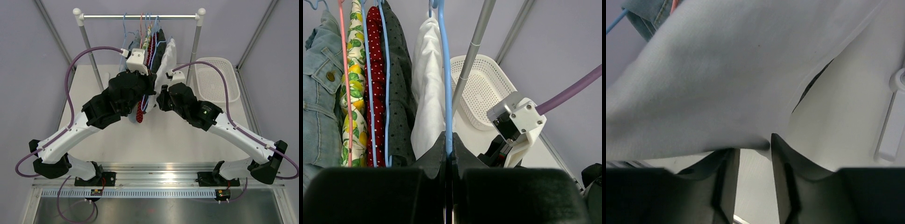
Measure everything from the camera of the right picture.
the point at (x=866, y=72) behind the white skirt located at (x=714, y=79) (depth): 31.7 cm
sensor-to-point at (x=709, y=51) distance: 9.9 cm
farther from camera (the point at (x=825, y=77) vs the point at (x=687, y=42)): the point at (x=825, y=77)
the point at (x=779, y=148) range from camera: 11.1 cm
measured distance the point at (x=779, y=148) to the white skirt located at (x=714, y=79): 5.6 cm
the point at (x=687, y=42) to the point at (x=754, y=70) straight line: 5.2 cm
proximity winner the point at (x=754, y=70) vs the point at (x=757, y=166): the point at (x=754, y=70)
